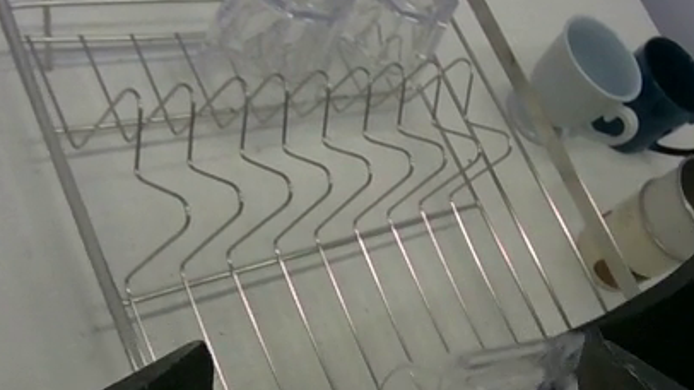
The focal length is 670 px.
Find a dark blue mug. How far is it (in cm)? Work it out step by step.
Location: (676, 96)
Endpoints: (663, 152), (686, 52)
Size in pixels = sqrt((686 - 663)^2 + (152 - 52)^2) = 103 px
True size ≈ 11.2 cm
Distance from the camera = focal length * true size / size in pixels = 670 * 11.2 / 103 = 72.9 cm
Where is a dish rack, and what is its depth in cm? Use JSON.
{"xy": [347, 226], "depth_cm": 47.9}
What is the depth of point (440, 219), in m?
0.525
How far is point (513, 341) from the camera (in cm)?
51.5
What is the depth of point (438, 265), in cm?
50.7
